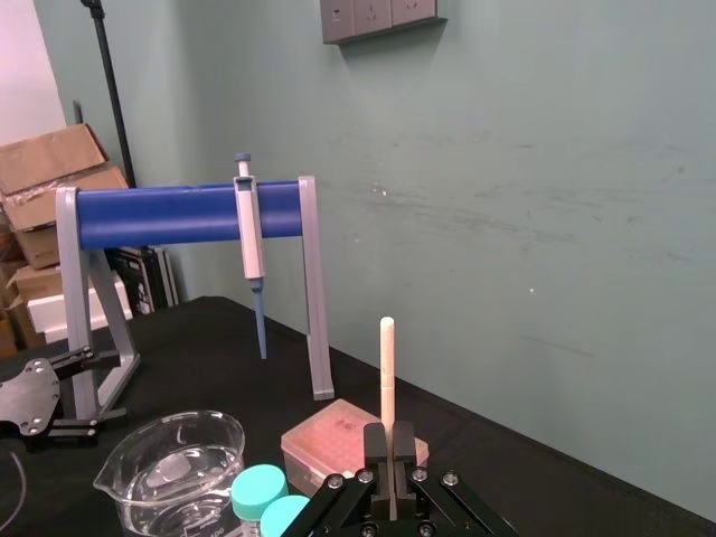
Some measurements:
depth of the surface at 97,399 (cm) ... 52.1
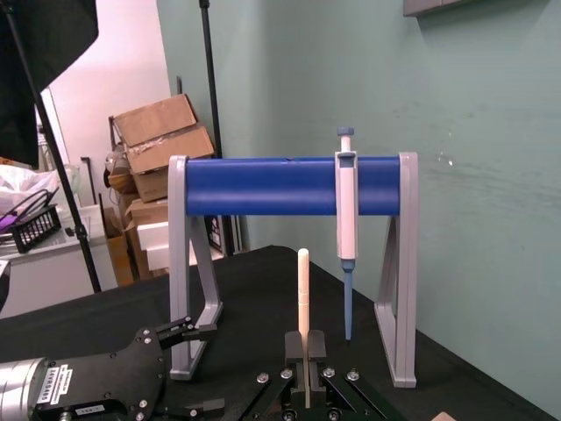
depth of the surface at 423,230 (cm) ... 80.3
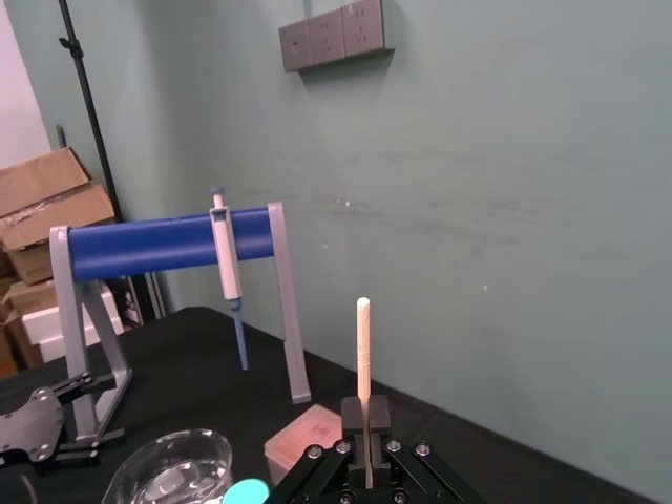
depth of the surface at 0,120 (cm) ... 208.6
